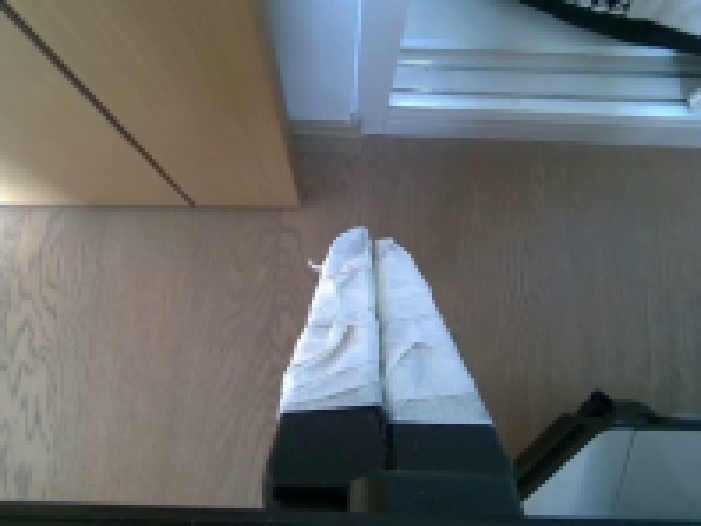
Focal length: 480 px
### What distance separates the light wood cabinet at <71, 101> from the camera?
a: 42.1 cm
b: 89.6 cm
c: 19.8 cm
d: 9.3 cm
a

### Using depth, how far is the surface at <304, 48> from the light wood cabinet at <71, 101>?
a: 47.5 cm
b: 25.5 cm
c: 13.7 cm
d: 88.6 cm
b

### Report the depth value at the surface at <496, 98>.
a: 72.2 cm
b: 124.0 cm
a

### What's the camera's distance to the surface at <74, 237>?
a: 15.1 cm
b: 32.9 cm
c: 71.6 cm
c

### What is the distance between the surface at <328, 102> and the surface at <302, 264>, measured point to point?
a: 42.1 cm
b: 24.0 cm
b

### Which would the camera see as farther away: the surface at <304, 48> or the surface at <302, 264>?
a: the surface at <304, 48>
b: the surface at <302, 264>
b

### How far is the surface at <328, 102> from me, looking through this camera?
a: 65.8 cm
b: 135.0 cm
a

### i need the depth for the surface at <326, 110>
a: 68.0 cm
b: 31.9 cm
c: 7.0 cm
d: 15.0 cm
a

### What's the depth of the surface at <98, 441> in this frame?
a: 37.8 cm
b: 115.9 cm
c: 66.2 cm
c

